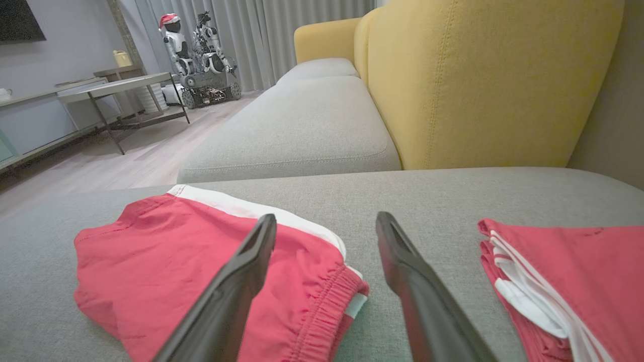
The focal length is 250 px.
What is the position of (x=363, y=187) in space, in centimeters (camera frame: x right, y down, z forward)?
(5.8, -1.9, 35.1)

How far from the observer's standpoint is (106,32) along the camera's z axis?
2.542 m

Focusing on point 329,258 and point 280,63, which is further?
point 280,63

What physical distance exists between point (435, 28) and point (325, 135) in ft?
0.986

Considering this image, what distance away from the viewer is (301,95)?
39.37 inches

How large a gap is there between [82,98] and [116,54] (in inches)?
47.45

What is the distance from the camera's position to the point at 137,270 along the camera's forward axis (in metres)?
0.222

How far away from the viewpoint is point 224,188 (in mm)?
400

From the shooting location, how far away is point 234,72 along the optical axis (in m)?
3.285

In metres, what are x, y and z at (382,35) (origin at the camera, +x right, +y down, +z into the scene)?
(0.204, -0.562, 0.830)

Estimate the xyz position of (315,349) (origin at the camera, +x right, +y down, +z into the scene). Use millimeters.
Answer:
(-4, 79, 131)

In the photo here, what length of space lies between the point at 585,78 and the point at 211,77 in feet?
11.237

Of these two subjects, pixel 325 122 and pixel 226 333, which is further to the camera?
pixel 325 122

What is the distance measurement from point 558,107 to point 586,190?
0.182 metres

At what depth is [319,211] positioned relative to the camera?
30.3 cm

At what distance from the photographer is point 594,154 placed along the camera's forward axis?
0.417 meters

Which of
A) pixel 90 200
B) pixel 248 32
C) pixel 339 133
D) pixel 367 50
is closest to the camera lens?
pixel 90 200

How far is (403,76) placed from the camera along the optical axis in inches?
21.76

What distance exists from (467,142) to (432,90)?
11.4cm

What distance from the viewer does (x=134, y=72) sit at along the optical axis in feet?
8.345

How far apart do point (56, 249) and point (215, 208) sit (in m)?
0.230

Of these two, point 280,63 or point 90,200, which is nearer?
point 90,200

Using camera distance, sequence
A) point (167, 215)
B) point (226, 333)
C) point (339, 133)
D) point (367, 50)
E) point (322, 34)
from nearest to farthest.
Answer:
point (226, 333)
point (167, 215)
point (339, 133)
point (367, 50)
point (322, 34)
